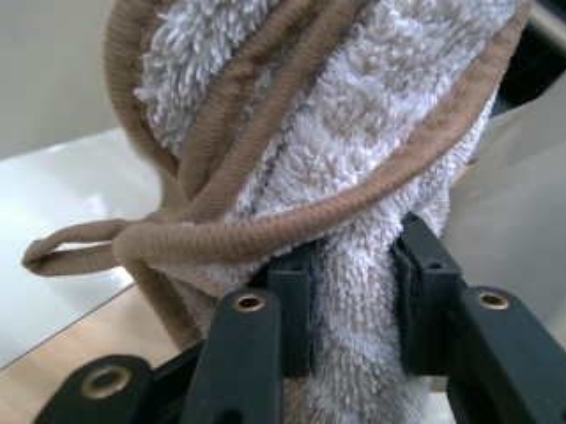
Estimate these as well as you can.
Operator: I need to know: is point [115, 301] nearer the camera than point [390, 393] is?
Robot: Nope
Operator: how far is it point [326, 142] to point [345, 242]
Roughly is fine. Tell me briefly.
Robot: Best guess: 2cm.
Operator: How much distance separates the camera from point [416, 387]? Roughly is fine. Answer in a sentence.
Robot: It's 8cm away.
